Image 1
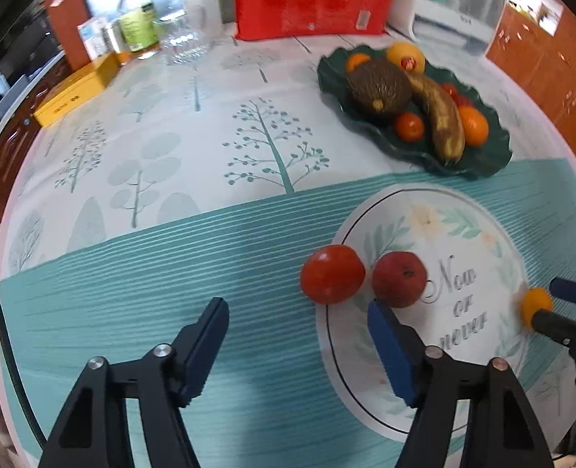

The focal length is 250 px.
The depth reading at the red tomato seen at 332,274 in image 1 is 12.7 cm.
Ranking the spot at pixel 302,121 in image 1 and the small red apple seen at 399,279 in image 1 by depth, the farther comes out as the spot at pixel 302,121 in image 1.
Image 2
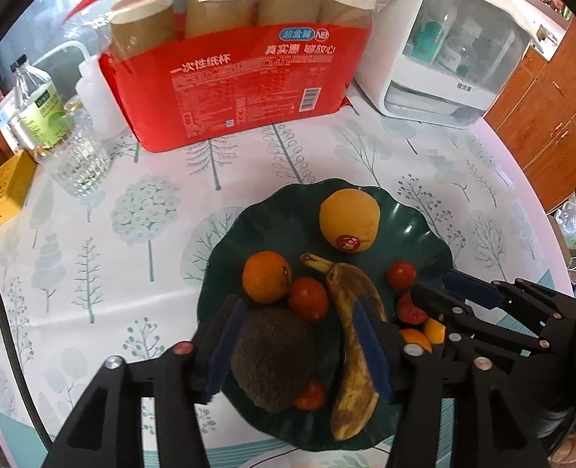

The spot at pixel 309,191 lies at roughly 22.7 cm from the camera.
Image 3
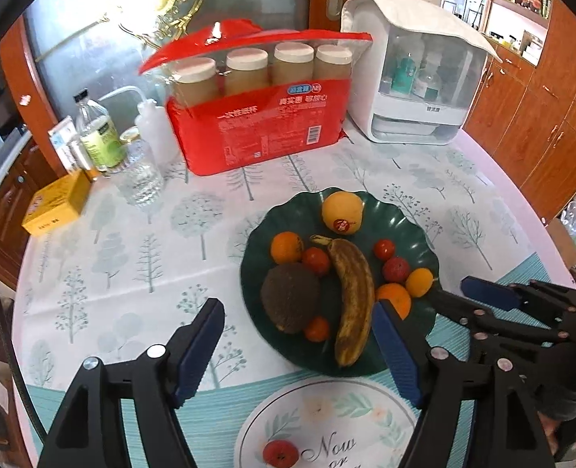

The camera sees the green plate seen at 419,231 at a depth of 29.8 cm.
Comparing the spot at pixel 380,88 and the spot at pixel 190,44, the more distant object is the spot at pixel 380,88.
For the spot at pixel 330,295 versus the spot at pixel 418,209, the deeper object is the spot at pixel 418,209.
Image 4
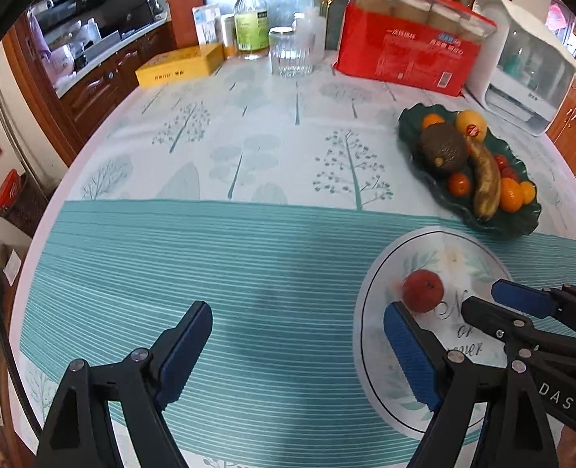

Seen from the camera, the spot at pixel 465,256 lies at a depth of 20.2 cm.
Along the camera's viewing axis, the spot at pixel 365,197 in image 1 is 17.9 cm out.
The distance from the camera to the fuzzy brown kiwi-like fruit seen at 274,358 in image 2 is 13.6 cm.
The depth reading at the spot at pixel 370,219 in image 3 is 32.3 cm.
